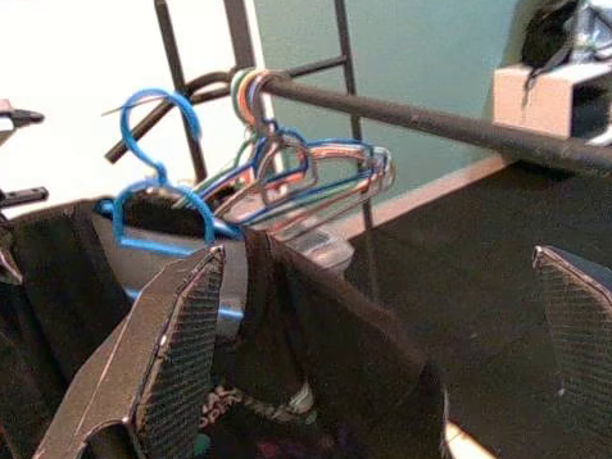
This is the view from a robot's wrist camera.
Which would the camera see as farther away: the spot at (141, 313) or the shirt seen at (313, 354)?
the shirt seen at (313, 354)
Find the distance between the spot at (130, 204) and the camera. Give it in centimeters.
41.2 centimeters
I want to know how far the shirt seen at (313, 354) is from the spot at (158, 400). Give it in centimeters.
35.8 centimeters
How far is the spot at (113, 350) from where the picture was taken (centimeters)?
8.3 centimeters
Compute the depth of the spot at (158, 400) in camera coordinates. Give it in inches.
3.0 inches
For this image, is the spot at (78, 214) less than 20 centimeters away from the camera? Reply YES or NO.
NO
